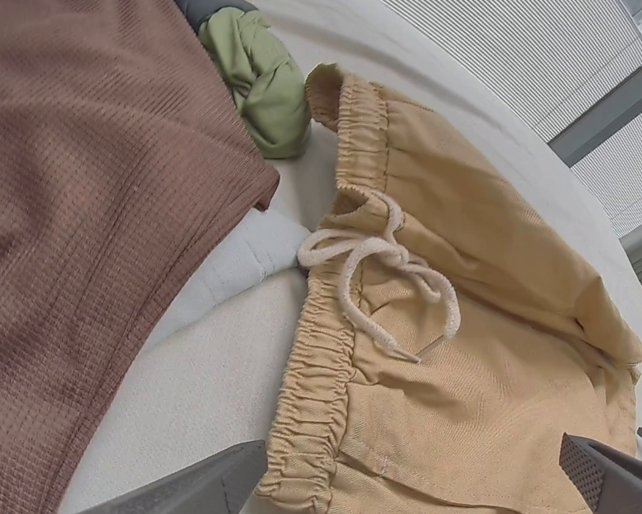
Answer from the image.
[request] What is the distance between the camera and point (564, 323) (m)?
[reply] 0.225 m.
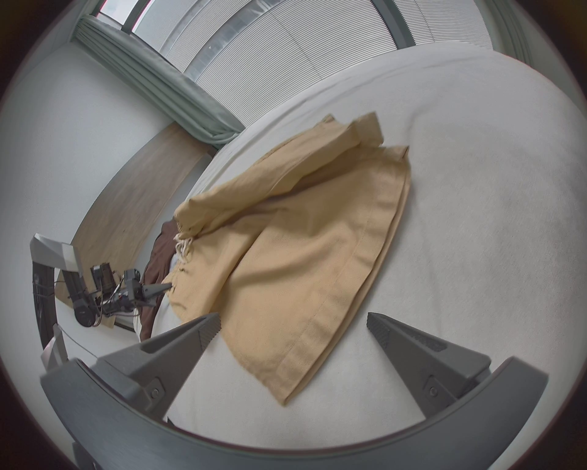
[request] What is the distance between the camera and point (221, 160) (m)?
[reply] 0.797 m.
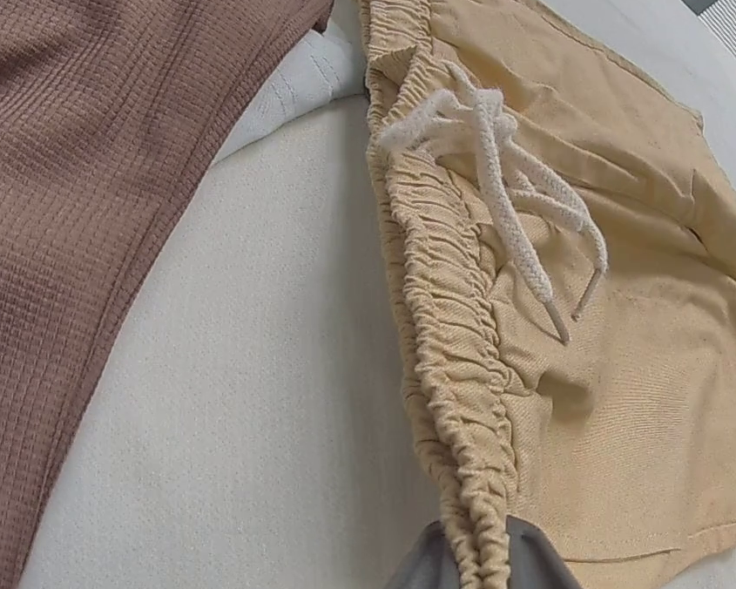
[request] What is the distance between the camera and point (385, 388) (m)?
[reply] 0.157 m.
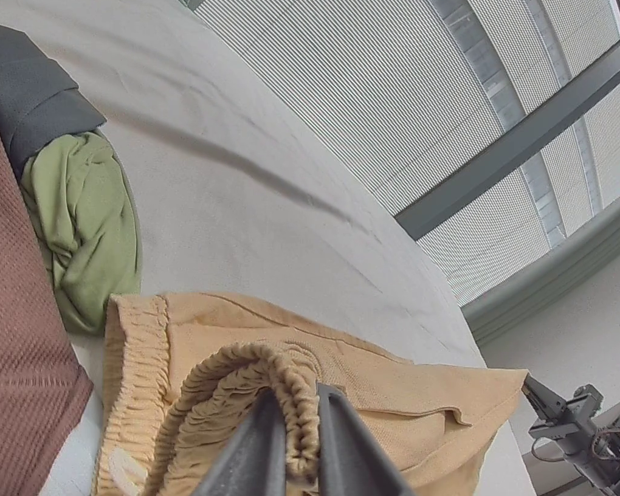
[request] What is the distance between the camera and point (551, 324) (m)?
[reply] 1.683 m.
